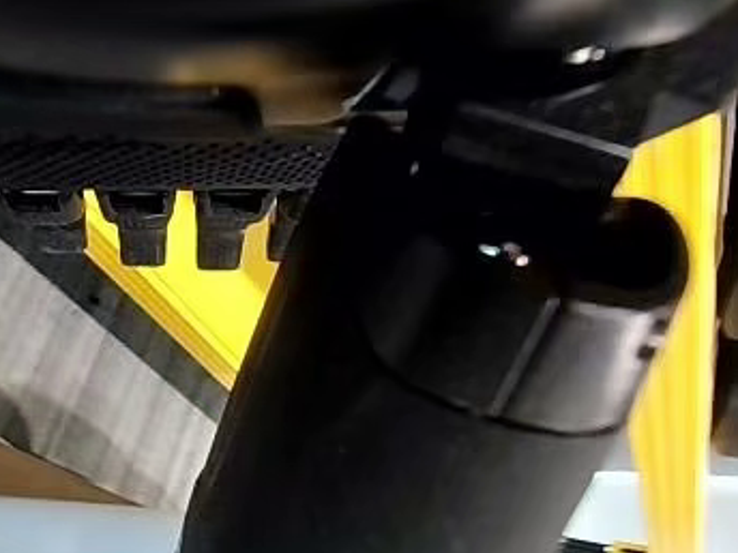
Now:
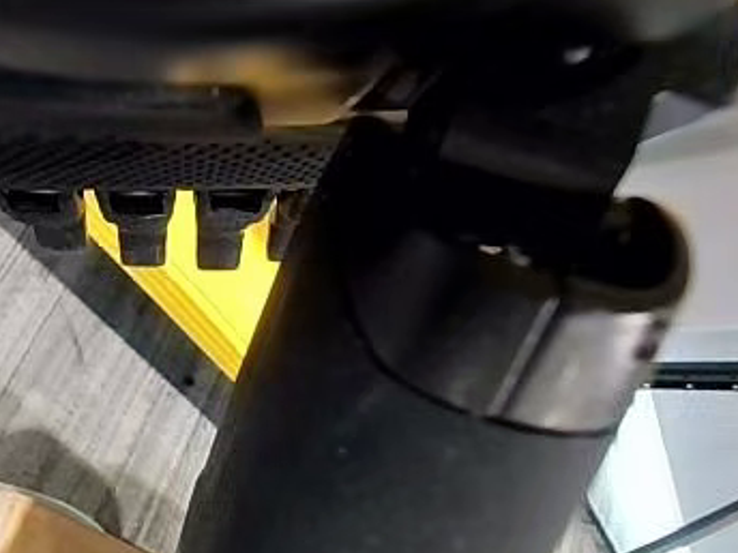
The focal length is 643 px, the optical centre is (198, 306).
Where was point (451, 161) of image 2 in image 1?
on the gripper
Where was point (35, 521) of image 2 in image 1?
out of view
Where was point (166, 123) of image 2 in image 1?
on the gripper
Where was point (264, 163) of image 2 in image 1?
on the gripper
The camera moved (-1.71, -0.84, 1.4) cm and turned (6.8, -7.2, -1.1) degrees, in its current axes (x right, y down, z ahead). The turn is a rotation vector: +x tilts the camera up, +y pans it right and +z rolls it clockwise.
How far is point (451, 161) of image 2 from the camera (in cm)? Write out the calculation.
In image 1: it moves with the camera, so can't triangulate
Estimated depth ≈ 5.4 cm
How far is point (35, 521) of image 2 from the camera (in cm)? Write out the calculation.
In image 1: out of view, so can't triangulate
Estimated depth ≈ 37.8 cm
